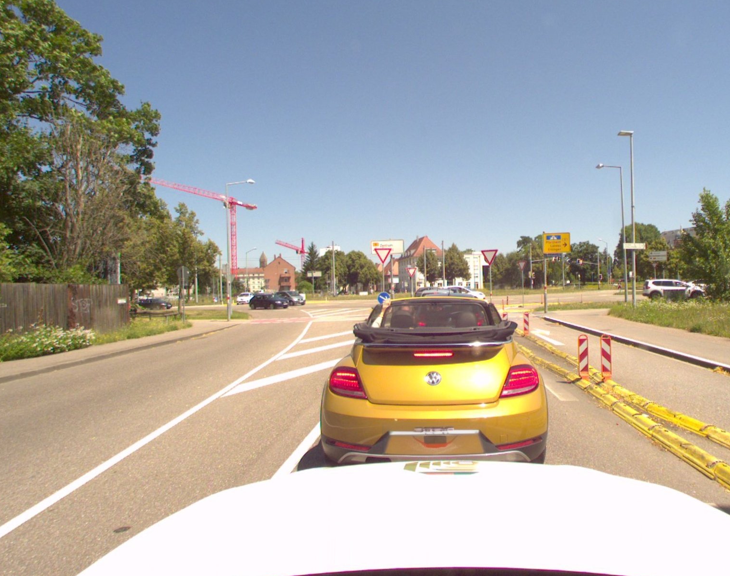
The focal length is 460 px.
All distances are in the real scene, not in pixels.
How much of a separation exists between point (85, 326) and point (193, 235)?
22703 mm

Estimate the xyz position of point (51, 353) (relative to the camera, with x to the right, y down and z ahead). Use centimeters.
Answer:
(-857, 181, 1466)

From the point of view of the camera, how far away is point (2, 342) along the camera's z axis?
1350 centimetres

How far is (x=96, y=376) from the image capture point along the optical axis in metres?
10.6

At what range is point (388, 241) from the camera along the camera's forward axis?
25746mm

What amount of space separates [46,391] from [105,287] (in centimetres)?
1057

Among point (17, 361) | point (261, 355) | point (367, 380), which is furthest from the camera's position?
point (17, 361)

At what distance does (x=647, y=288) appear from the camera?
108 feet

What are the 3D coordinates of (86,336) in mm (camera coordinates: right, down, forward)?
(-8405, 1495, 16083)

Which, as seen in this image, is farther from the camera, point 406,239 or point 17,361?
point 406,239

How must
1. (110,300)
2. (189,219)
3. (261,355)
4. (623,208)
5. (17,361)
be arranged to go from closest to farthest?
(261,355) → (17,361) → (110,300) → (623,208) → (189,219)

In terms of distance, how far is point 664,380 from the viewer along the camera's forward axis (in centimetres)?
667

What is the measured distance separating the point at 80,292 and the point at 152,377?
30.6ft

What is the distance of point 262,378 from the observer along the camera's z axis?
28.3 ft

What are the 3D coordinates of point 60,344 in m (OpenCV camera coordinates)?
(-8.32, 1.59, 14.65)

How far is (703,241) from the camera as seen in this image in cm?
2188

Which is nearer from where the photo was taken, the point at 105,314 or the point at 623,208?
the point at 105,314

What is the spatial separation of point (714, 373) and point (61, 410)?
1014 cm

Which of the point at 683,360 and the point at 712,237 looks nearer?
the point at 683,360

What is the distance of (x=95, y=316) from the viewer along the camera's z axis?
716 inches

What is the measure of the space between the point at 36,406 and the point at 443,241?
7061cm

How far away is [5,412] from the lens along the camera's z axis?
295 inches

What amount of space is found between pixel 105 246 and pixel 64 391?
11.7 meters
